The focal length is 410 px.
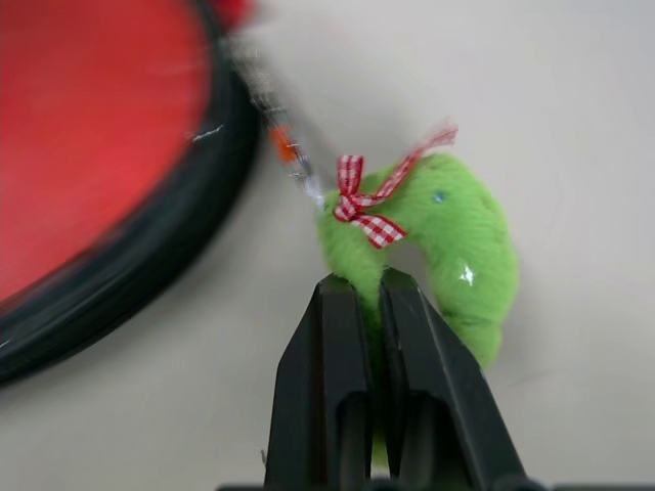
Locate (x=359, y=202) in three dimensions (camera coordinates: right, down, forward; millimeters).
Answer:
(9, -10, 95)

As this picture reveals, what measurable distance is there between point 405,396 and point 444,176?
59 millimetres

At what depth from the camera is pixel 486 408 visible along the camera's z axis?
0.061 metres

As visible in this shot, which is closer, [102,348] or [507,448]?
[507,448]

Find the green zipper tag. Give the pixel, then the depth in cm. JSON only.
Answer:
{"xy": [450, 239], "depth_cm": 9.8}

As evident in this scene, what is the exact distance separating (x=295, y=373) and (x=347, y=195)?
0.148ft

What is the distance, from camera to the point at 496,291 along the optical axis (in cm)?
9.6

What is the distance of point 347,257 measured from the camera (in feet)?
0.289

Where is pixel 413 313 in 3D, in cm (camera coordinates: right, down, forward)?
(1.6, 1.2, 7.2)

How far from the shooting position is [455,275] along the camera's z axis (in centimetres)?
9.7

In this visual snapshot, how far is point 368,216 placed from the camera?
0.094 m

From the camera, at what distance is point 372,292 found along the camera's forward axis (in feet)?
0.272

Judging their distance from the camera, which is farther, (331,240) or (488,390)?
(331,240)

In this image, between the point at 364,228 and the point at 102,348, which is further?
the point at 102,348

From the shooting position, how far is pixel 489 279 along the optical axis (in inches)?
3.78

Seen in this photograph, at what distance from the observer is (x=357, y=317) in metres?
0.072

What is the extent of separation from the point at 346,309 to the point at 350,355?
0.40 inches

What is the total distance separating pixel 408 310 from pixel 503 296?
3.6 centimetres
